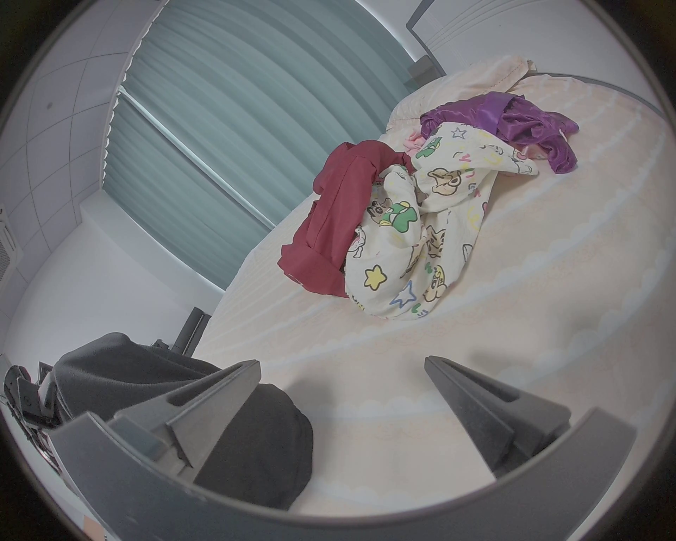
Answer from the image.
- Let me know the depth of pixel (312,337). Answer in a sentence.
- Seen from the camera, pixel (312,337) lies at a depth of 25.5 cm.
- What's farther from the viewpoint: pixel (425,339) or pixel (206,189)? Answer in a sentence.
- Between pixel (425,339) and pixel (206,189), the object deeper in the scene is pixel (206,189).
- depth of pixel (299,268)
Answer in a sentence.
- Measured from the camera, pixel (299,268) is 22.4 cm away.
